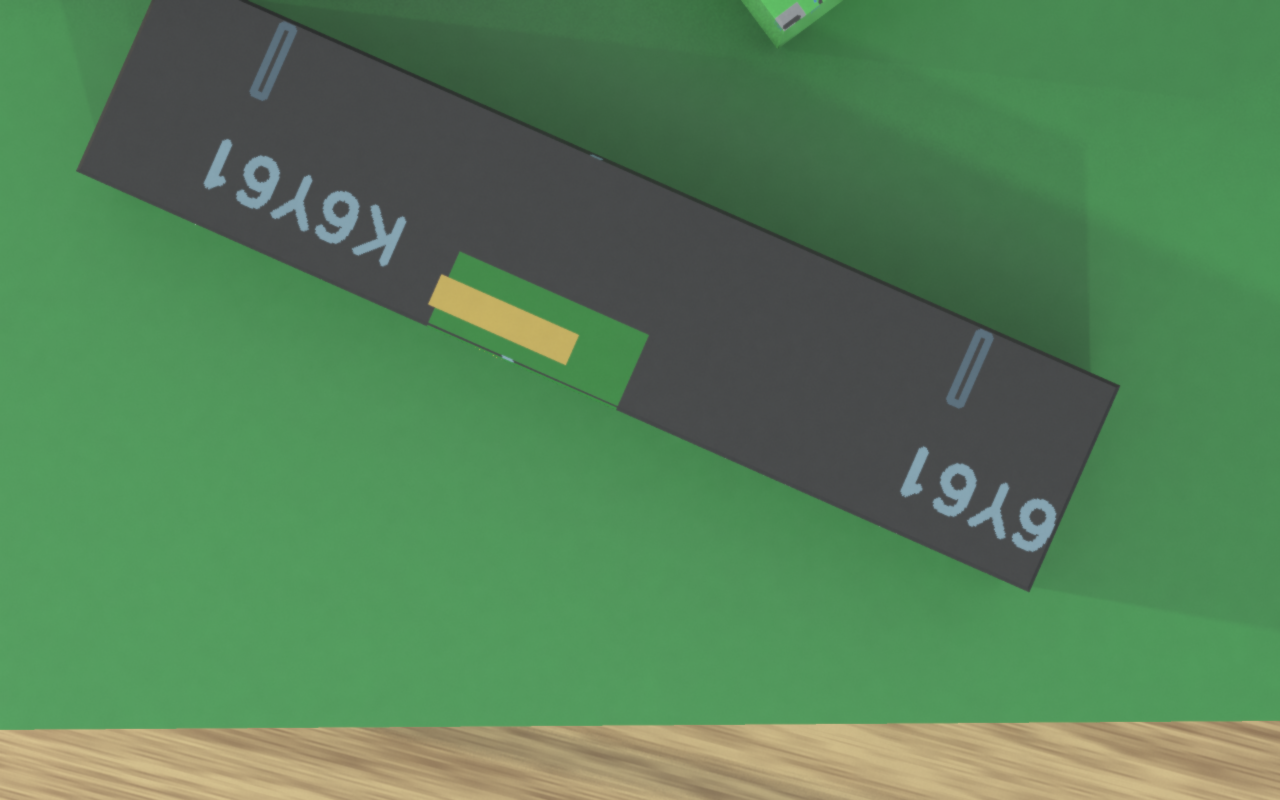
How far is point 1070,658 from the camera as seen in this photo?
0.645 m

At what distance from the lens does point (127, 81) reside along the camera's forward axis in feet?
1.985

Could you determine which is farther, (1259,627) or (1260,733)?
(1260,733)

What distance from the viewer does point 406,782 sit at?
35.08 inches

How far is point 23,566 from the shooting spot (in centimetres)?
64.5

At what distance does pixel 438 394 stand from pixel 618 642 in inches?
2.50

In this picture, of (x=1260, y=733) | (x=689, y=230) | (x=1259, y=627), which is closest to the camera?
(x=689, y=230)

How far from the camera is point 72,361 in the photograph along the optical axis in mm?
646

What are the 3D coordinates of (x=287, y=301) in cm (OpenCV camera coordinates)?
(-7.3, -2.0, 64.6)

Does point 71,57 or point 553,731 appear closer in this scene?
point 71,57

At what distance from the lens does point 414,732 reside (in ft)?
2.923

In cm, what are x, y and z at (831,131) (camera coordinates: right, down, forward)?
(4.0, -5.6, 64.6)

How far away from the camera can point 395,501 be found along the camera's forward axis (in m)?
0.645

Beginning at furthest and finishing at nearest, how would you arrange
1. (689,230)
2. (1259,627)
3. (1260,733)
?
1. (1260,733)
2. (1259,627)
3. (689,230)

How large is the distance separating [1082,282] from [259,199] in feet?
0.561

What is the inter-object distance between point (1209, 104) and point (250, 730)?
37.0 cm

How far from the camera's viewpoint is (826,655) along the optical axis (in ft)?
2.116

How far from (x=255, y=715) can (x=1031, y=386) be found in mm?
175

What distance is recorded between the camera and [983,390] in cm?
60.5

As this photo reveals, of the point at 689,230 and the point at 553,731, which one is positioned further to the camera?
the point at 553,731

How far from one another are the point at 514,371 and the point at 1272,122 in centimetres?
16.5

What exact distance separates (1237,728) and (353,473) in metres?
0.346

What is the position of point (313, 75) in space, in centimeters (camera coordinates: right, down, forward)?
(-6.3, -6.3, 60.5)
